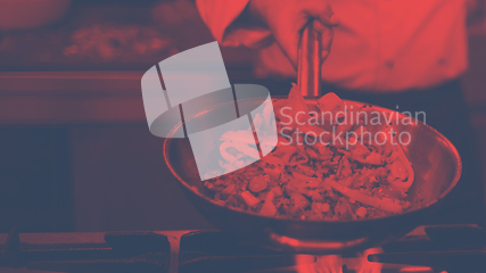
How far apart are the pile of food in pan near (320,167) and the spot at pixel (421,258) in real space, point to point in millimeters? -> 150 millimetres
For the wok near (330,233) and the pan handle near (310,52), which is farther from the camera? -> the pan handle
Camera distance of the pile of food in pan near (320,167) in millimeters? -> 885 millimetres
Say the depth of the spot at pixel (330,146). Report lengths in millimeters. -> 912 millimetres
Distance, the pan handle near (310,52) to the wok near (330,233) in millimeters? -> 255 millimetres
camera to the spot at pixel (136,254) distance pls
Report lengths in millimeters. -> 873 millimetres
How far from the camera would you say the spot at pixel (421,258) is in millimeters? -> 861 millimetres
